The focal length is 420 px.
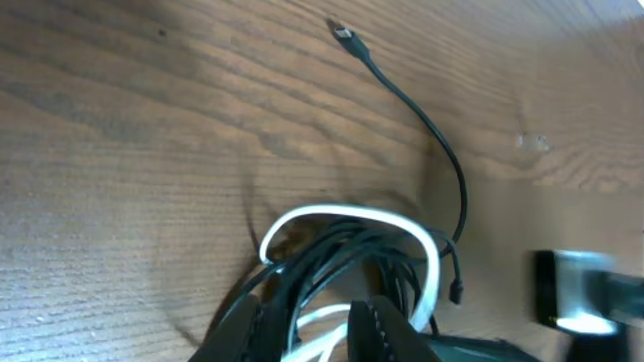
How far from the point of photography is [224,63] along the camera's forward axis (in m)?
0.213

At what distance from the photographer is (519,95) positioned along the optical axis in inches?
17.20

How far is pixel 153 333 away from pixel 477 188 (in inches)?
11.62

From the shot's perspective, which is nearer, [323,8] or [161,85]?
[161,85]

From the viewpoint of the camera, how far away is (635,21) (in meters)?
0.742

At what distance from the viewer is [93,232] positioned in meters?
0.175

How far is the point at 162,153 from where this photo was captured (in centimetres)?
19.3

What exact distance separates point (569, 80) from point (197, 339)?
0.540 metres

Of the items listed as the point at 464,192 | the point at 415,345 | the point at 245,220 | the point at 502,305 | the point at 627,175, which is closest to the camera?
the point at 415,345

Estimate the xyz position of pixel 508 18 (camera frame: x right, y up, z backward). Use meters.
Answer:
(0.187, 0.164, -0.418)

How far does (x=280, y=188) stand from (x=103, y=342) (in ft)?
0.369

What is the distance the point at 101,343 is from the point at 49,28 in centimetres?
13.2

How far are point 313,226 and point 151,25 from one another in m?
0.139

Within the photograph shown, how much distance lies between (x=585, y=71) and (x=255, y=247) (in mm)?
558

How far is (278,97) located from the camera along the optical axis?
236 mm

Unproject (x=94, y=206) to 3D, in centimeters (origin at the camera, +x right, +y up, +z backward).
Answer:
(-9.6, -1.1, -17.5)

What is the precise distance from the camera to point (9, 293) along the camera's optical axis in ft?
0.512

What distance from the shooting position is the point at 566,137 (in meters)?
0.523

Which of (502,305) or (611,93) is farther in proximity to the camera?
(611,93)

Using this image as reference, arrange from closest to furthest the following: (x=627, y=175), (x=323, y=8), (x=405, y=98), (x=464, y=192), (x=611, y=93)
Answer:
(x=323, y=8) → (x=405, y=98) → (x=464, y=192) → (x=611, y=93) → (x=627, y=175)

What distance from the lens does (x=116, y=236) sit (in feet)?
0.593

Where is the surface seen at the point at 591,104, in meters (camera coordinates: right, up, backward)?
(0.381, 0.108, -0.590)

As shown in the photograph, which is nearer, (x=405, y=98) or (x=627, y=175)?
(x=405, y=98)
